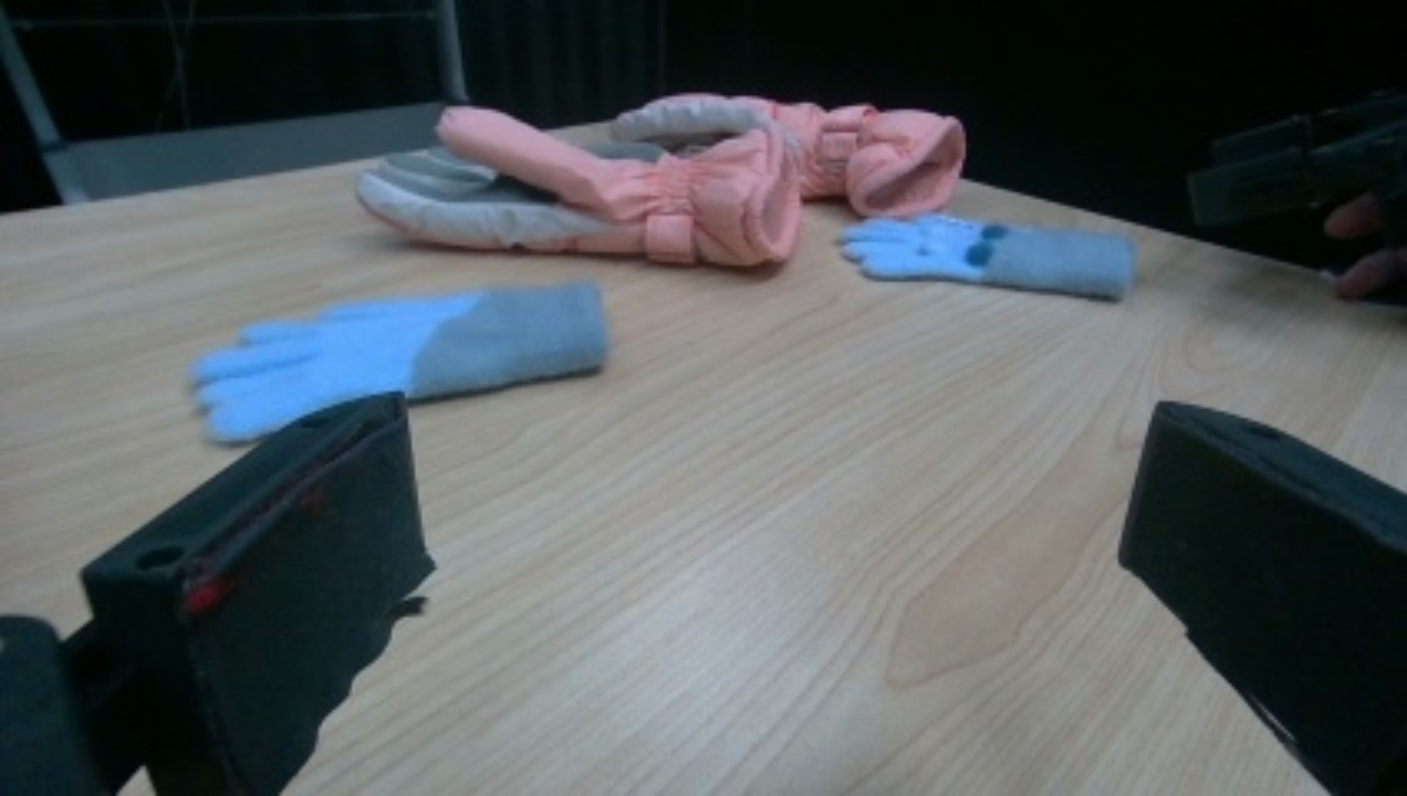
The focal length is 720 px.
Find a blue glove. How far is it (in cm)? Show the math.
Location: (930, 247)
Edges: (843, 239), (1134, 267)
Size in pixels = √((1134 − 843)² + (267 − 239)²) = 292 px
Actual size ≈ 13.2 cm
Depth = focal length × actual size / size in pixels = 720 × 13.2 / 292 = 32.5 cm
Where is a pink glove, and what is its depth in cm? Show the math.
Location: (525, 190)
Edges: (370, 170), (797, 199)
Size in pixels = √((797 − 370)² + (199 − 170)²) = 428 px
Actual size ≈ 20.2 cm
Depth = focal length × actual size / size in pixels = 720 × 20.2 / 428 = 34.0 cm
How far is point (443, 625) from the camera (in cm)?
16.2
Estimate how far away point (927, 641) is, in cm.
16.2
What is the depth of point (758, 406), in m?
0.242
